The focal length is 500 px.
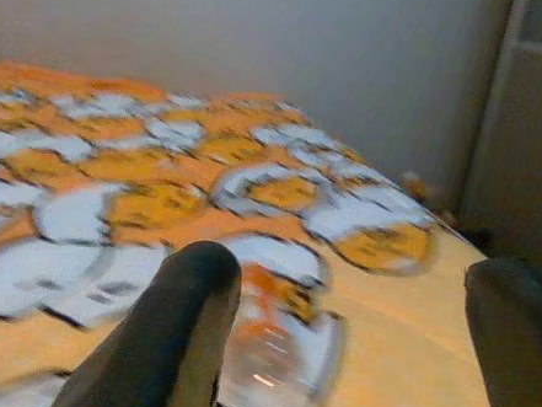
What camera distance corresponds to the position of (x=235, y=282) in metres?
0.10

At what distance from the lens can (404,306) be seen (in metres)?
0.42

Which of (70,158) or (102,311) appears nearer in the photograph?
(102,311)

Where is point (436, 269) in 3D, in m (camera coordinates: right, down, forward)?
(0.163, 0.065, 0.481)

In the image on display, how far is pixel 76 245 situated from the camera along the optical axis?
19.86 inches

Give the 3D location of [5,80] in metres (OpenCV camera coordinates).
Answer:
(-0.594, -0.275, 1.189)

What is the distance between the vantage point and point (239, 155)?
80.8 cm

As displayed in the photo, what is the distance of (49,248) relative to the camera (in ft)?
1.63

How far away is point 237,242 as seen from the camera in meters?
0.51

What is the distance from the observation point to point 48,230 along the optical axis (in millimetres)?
534

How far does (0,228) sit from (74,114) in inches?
19.72

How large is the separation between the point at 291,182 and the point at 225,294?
608 mm

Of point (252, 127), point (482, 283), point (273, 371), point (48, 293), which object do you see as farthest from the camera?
point (252, 127)

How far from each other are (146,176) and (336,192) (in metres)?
0.26

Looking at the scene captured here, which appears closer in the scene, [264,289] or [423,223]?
[264,289]

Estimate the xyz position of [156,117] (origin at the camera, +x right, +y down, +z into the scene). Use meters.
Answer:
(-0.220, -0.166, 1.004)

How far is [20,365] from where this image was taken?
1.120 ft

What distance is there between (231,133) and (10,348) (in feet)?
2.05

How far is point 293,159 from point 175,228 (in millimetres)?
310

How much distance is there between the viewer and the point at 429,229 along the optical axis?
0.57 metres

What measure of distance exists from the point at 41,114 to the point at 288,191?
0.56m

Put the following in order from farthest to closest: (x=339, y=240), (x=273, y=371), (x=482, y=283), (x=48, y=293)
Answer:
(x=339, y=240) > (x=48, y=293) > (x=273, y=371) > (x=482, y=283)

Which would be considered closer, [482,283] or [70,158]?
[482,283]
